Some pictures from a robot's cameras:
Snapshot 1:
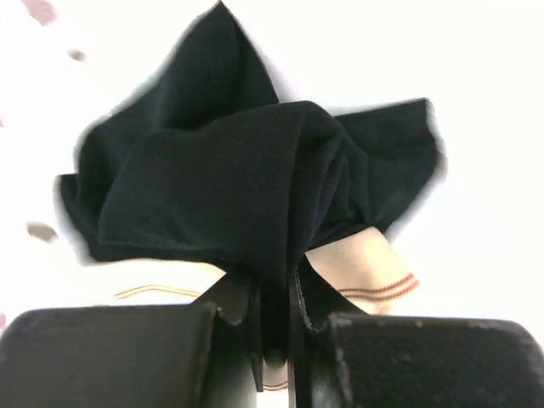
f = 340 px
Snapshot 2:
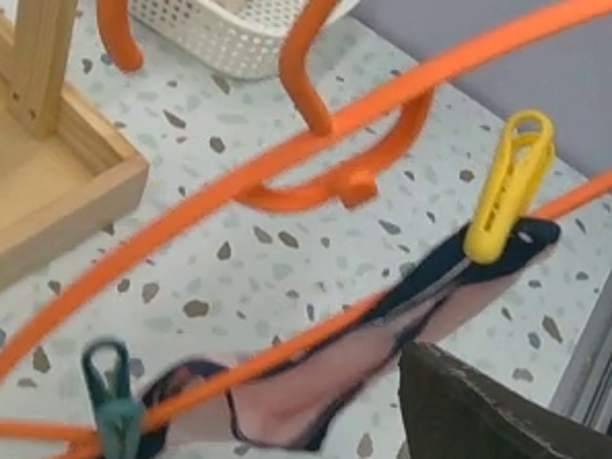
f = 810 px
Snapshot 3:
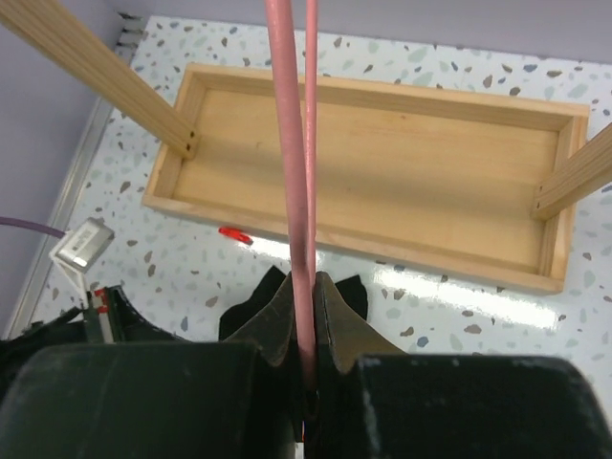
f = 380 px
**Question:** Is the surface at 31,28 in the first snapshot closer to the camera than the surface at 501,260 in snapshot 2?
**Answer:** Yes.

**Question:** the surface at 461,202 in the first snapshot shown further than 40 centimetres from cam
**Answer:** No.

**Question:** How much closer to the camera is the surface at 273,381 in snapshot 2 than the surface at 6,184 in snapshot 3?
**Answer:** 30.0 centimetres.

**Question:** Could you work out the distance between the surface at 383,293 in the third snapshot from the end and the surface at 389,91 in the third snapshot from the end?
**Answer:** Approx. 10.1 centimetres.

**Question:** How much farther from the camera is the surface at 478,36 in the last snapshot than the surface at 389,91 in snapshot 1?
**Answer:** 36.9 centimetres.

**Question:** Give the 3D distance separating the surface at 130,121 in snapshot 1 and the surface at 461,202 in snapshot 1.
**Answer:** Approx. 17.7 centimetres.

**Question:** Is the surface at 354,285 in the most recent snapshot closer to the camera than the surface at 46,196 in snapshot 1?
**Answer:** No.

